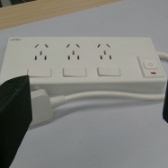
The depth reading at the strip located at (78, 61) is 26.0 cm.
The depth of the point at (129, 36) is 33.4 cm.
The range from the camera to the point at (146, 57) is 27.0 cm.
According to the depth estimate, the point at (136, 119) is 23.8 cm from the camera.
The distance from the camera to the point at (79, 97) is 23.2 cm.
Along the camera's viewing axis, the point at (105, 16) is 36.6 cm out.
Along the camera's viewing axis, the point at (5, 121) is 7.5 cm out.
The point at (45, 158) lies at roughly 20.7 cm from the camera.
